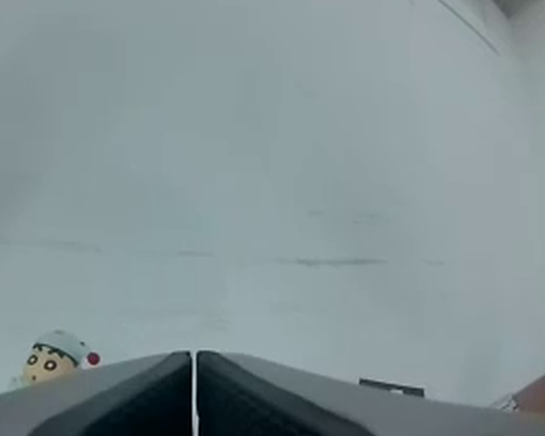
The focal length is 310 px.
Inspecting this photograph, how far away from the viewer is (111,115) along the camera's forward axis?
0.48 metres

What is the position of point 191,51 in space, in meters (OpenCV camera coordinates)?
(-0.152, -0.339, 0.570)

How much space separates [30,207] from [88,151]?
0.455 ft

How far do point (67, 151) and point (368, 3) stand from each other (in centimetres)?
98.5

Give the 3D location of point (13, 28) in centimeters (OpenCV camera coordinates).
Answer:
(-43.6, -34.2, 37.6)

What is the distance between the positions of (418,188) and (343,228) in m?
0.35

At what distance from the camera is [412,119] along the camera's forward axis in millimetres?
970

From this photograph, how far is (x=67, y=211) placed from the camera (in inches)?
17.52

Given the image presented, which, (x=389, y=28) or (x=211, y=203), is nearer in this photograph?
(x=211, y=203)

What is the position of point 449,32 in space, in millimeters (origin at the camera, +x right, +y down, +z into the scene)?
(798, -771, 1208)

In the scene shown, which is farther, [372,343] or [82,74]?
[372,343]

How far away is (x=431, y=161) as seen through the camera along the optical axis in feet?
3.34

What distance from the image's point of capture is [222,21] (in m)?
0.61

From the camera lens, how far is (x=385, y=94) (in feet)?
2.95

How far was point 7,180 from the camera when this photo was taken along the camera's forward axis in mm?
387

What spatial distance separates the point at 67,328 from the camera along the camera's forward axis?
440 mm

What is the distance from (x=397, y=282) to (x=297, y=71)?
63.3cm

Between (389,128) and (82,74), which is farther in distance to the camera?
(389,128)

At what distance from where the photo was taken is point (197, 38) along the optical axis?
0.58 m

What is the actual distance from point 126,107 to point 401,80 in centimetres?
84.7

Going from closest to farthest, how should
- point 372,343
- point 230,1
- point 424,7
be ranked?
point 230,1, point 372,343, point 424,7

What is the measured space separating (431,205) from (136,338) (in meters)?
0.93

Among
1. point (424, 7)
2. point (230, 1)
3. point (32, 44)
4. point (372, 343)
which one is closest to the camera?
point (32, 44)
